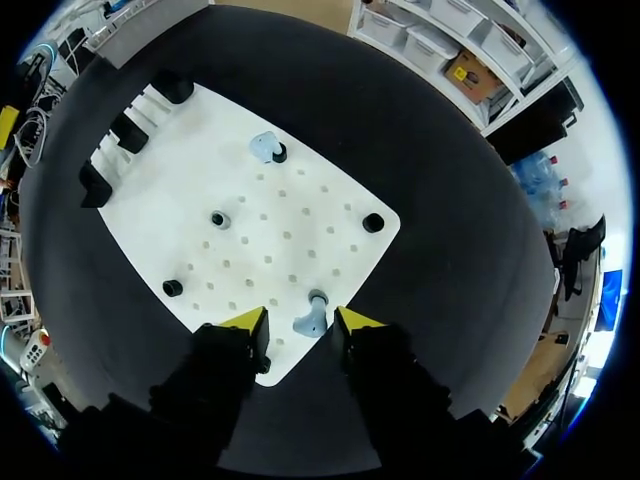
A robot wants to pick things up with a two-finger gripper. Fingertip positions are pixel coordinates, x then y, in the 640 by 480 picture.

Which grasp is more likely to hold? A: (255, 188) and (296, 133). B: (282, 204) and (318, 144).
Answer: A

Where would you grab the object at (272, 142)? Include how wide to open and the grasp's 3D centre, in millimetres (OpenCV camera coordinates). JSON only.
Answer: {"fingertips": [[236, 140], [307, 183]], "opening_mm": 61, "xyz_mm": [-25, -49, 132]}

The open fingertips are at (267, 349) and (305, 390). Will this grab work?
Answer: No

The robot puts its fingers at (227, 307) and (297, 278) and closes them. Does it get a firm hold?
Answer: No

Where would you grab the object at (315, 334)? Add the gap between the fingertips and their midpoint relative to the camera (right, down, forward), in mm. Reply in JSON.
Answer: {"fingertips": [[294, 290], [331, 331]], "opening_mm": 36, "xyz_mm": [3, 48, 123]}

